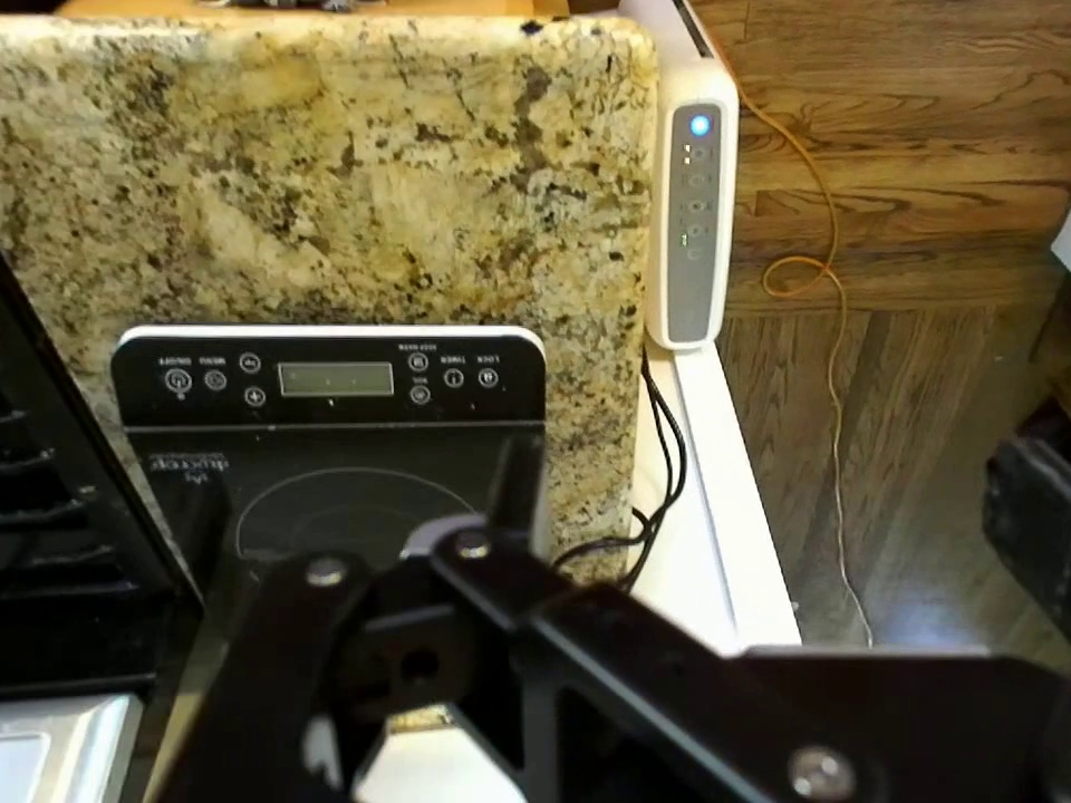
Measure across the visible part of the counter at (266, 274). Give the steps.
Real size ≈ 42.2 cm
Opposite edges: (10, 266), (642, 287)
Size in pixels = sqrt((642 - 10)^2 + (287 - 266)^2) = 632 px
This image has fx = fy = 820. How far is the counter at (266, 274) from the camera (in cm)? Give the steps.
Depth = focal length * real size / size in pixels = 820 * 42.2 / 632 = 54.8 cm
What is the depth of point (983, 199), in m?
1.678
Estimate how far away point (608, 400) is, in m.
0.680
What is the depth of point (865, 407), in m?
2.074
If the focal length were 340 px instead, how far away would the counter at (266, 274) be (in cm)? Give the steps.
Depth = focal length * real size / size in pixels = 340 * 42.2 / 632 = 22.7 cm
